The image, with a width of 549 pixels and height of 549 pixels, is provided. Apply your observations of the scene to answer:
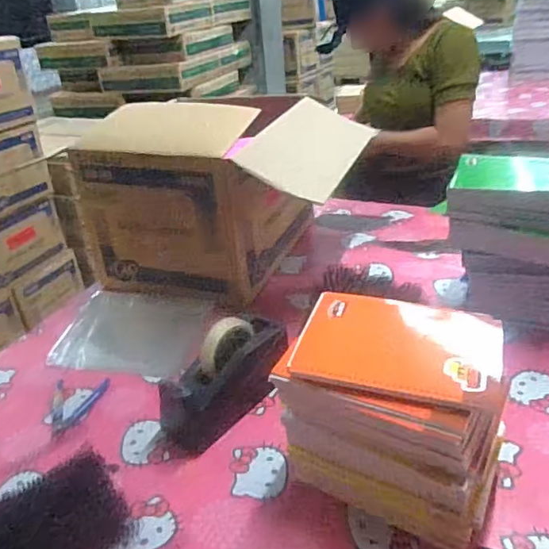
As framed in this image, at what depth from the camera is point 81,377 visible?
87.4 cm

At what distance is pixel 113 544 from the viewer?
613 millimetres

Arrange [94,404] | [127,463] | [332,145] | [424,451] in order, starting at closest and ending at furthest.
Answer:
[424,451] < [127,463] < [94,404] < [332,145]

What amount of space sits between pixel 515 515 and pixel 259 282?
0.60 metres

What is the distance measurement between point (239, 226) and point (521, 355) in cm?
50.6

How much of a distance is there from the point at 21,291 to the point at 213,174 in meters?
1.71

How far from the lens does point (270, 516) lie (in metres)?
0.64

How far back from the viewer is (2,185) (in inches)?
81.52

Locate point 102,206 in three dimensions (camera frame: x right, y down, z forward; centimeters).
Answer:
(-33.7, -13.4, 102.9)

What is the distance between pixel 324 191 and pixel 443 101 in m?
0.72

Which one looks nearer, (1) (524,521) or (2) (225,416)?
(1) (524,521)

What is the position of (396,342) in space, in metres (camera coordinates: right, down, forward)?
(0.132, 0.073, 0.591)

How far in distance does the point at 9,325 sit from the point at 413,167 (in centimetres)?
176.0

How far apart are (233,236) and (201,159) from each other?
0.15 m

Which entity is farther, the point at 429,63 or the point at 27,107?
the point at 27,107

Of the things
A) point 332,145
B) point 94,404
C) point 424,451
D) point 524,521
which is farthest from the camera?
point 332,145

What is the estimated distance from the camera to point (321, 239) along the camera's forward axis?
126.4 centimetres

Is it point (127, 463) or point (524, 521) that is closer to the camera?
point (524, 521)

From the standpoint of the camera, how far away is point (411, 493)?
562mm

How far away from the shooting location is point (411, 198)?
1.48 m

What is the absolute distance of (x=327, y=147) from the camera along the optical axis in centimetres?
104.8

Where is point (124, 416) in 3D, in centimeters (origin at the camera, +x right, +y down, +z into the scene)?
(-22.3, 21.0, 79.3)

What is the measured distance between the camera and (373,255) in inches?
45.93
